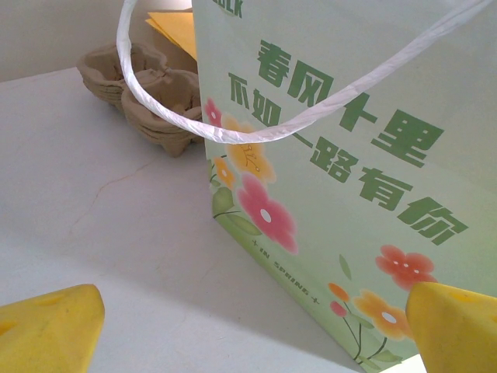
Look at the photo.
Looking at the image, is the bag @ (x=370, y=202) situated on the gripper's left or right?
Right
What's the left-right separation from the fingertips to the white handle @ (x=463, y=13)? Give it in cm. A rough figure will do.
Right by 5 cm
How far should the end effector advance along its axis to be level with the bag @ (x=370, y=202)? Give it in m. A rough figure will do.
About 0.05 m
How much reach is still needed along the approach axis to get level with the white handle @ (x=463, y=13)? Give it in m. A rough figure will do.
About 0.02 m
